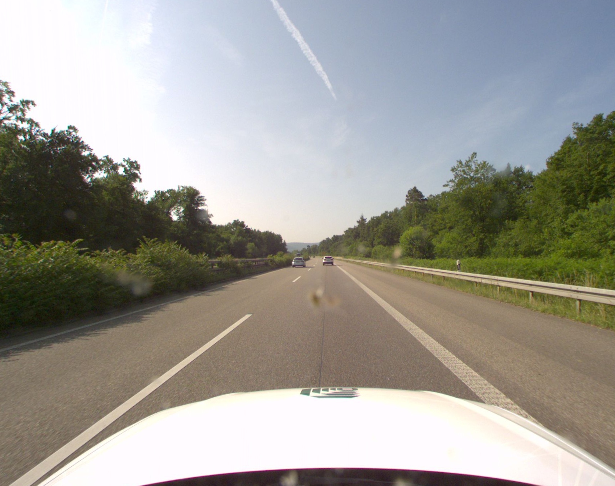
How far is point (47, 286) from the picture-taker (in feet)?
27.7

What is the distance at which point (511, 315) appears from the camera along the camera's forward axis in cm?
858

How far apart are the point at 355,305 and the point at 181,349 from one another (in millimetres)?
6133

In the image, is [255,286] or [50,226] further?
[50,226]

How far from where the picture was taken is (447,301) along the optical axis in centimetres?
1125

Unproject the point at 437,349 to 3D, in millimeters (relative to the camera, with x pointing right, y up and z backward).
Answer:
(2184, -1764, -5738)

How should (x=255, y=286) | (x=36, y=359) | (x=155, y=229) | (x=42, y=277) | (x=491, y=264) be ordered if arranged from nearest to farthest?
(x=36, y=359) < (x=42, y=277) < (x=491, y=264) < (x=255, y=286) < (x=155, y=229)

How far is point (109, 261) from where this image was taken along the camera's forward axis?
40.4 feet

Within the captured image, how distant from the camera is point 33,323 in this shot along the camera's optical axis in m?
8.13

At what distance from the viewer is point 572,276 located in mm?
10640

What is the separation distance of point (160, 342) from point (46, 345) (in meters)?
2.01

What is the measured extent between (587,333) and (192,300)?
11.7m

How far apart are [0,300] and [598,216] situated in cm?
3789

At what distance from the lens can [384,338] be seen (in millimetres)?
6485

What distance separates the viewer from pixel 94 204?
42.1 meters

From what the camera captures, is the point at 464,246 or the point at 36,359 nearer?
the point at 36,359

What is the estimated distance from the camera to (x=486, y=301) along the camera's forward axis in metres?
11.1

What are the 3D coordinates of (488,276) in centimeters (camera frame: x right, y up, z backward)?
(682, -125, -1289)

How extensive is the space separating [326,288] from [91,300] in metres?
9.72

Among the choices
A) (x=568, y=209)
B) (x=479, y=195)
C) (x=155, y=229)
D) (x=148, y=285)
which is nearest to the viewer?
(x=148, y=285)

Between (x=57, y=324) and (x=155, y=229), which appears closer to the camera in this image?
(x=57, y=324)

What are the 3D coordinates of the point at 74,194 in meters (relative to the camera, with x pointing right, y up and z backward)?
(-26.05, 5.35, -41.06)

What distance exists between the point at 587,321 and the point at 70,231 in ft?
176
